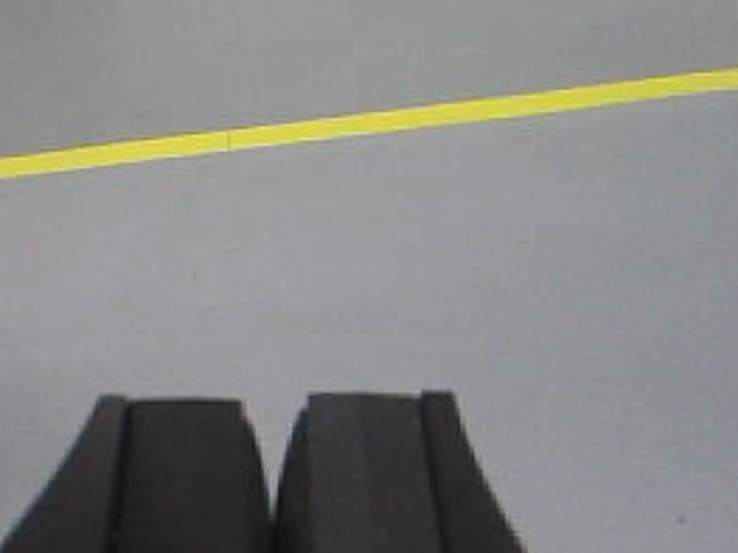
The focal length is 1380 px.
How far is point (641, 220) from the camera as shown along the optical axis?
169.2 centimetres

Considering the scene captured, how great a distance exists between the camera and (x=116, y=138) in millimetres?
1976

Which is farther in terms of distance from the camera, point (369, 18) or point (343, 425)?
point (369, 18)

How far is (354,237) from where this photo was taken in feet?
5.65

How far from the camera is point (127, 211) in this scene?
1817 mm

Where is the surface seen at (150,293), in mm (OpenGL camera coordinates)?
(-263, -21, -1668)

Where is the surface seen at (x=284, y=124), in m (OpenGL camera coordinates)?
(-0.119, 0.215, -1.960)

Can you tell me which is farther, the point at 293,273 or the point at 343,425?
the point at 293,273

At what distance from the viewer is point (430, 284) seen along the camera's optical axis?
1.63m

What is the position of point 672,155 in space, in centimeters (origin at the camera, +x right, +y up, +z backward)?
(38.6, 15.6, -179.9)

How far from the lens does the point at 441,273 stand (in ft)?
5.40

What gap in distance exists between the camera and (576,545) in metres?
1.30

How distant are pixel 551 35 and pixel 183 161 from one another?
23.72 inches

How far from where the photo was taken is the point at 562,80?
198.9cm

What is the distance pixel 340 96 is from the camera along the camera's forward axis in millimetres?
2013

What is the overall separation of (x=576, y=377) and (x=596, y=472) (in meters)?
0.13

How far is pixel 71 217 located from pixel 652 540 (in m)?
0.88

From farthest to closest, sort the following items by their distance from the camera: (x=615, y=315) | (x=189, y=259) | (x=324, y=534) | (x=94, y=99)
(x=94, y=99) → (x=189, y=259) → (x=615, y=315) → (x=324, y=534)

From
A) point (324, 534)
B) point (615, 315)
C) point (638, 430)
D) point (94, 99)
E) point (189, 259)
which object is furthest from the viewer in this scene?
point (94, 99)

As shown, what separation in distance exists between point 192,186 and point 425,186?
31.4 cm

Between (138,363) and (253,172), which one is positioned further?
(253,172)

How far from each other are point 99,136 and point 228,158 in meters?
0.22

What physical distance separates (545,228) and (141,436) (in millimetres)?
1593
